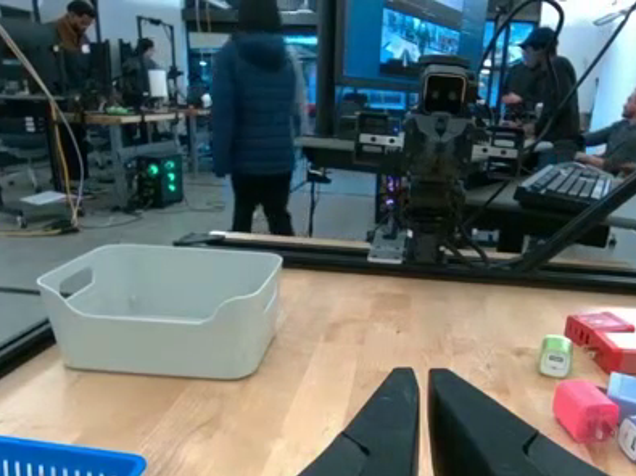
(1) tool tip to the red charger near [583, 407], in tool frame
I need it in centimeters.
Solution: right: 15.9 cm, then down: 17.2 cm, then forward: 26.5 cm
